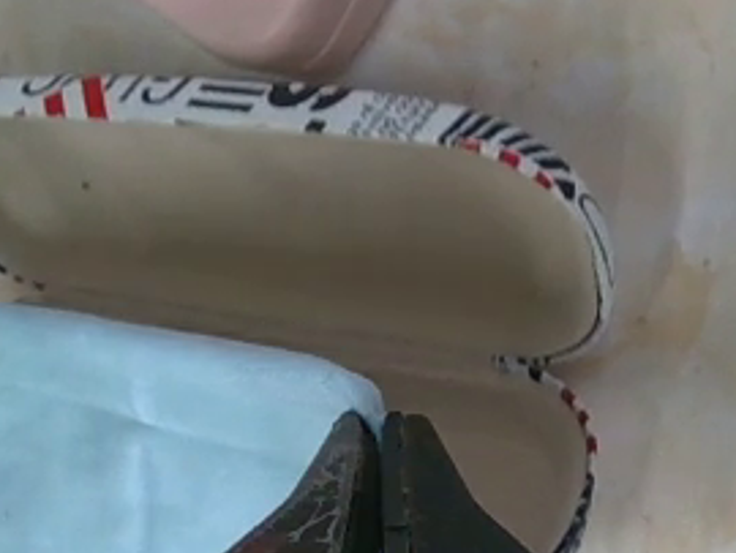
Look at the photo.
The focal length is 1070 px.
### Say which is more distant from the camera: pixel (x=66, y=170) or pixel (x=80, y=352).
pixel (x=66, y=170)

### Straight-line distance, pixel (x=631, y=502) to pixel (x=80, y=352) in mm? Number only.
106

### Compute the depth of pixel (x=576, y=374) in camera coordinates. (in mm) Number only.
207

